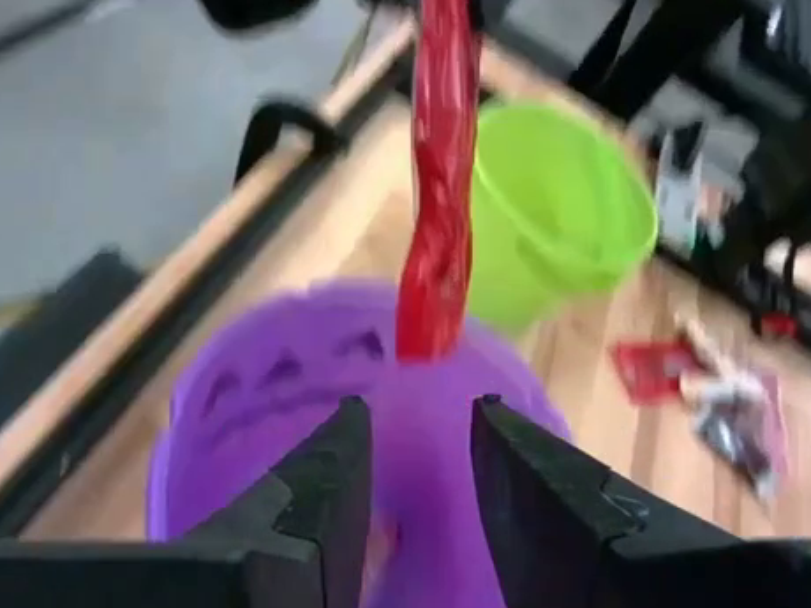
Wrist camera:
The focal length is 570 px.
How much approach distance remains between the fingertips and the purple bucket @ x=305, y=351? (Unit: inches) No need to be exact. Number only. 6
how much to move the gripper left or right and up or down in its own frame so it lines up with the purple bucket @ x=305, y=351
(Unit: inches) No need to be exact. left 2, down 2
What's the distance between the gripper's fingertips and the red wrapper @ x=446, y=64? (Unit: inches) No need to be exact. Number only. 3
